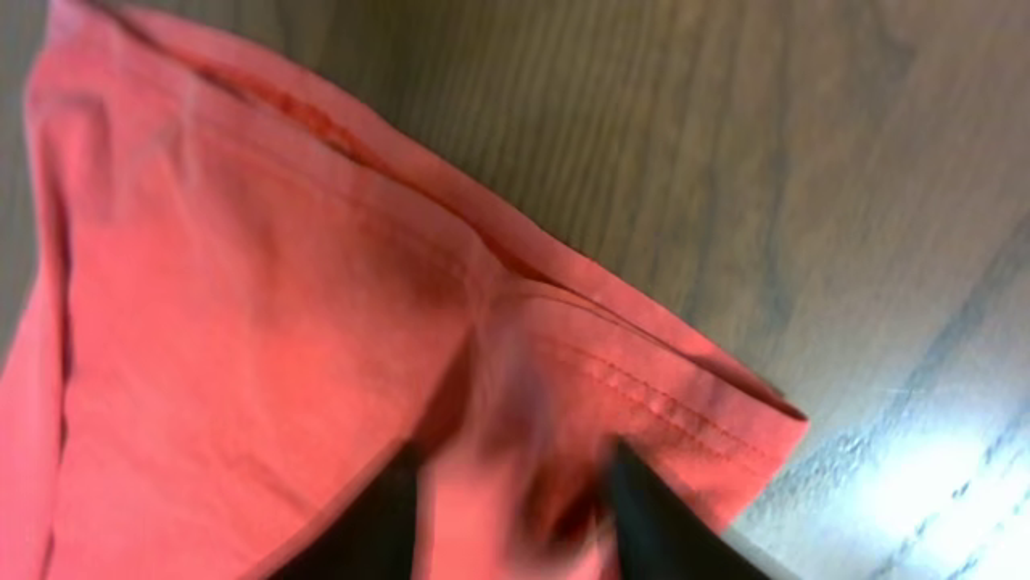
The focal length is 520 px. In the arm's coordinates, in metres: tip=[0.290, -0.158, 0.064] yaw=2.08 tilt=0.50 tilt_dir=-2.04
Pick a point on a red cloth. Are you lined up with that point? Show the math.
Red cloth: at (280, 260)
Going straight down, the gripper lands at: (579, 392)
Offset right in the picture ≈ -0.114 m
Offset up in the picture ≈ 0.043 m
Picture right, in the arm's axes = (cos(yaw), sin(yaw)) = (cos(2.08), sin(2.08)) = (-0.487, 0.873)
Picture up, in the arm's axes = (-sin(yaw), cos(yaw)) = (-0.873, -0.487)
Move = offset right * picture right + offset up * picture up = -0.114 * (-0.487, 0.873) + 0.043 * (-0.873, -0.487) = (0.018, -0.120) m
Target = tip + move = (0.290, -0.158) + (0.018, -0.120) = (0.308, -0.278) m
Length of the move = sqrt(0.018^2 + (-0.120)^2) = 0.121 m
Lined up (within 0.02 m)? 0.121 >= 0.02, so no
